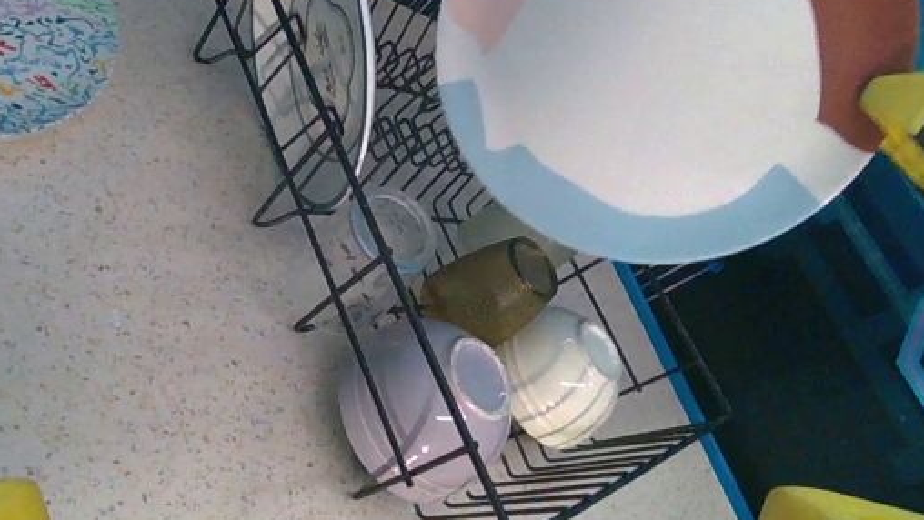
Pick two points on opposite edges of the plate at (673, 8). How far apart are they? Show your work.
Real span ≈ 25.0 cm
Opposite edges: (437, 45), (915, 45)
Span in the image = 915 - 437 = 478 px
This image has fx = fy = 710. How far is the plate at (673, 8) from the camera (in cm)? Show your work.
Distance from the camera = focal length · real span / span in the image = 710 · 25.0 / 478 = 37.1 cm
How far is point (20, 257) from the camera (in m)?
0.36
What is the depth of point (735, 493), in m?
0.80
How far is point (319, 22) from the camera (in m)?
0.47
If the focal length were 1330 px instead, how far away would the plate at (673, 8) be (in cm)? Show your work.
Distance from the camera = focal length · real span / span in the image = 1330 · 25.0 / 478 = 69.6 cm
